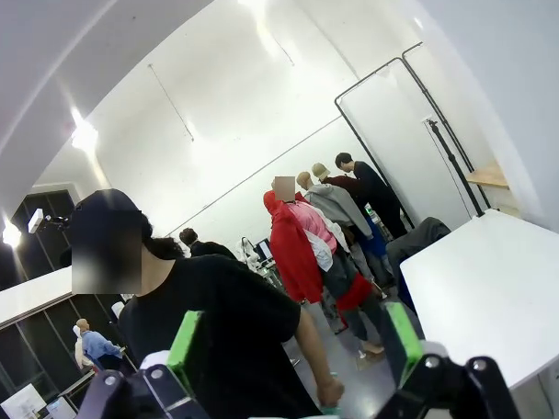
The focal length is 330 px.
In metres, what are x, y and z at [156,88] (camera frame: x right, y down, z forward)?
(-2.505, -2.480, 6.153)

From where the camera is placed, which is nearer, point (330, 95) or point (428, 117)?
point (428, 117)

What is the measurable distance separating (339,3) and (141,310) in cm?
652.5

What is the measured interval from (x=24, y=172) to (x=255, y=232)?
15.581 feet

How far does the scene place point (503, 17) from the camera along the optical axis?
0.81 meters

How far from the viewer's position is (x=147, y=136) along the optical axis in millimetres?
6335

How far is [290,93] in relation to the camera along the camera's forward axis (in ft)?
19.26

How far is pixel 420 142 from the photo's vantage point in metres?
3.43

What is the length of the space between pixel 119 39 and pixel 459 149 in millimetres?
3380

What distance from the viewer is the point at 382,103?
3491 millimetres

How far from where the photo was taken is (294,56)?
5.77m

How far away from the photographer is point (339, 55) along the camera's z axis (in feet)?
18.65

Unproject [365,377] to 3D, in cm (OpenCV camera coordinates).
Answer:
(69.5, 135.2, 237.7)

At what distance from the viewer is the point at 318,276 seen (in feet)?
7.90

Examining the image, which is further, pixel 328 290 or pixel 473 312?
pixel 328 290

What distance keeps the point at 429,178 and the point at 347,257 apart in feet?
5.45

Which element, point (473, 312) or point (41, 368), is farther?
point (41, 368)

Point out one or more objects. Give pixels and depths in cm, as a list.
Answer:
- person (219, 330): 73.8 cm
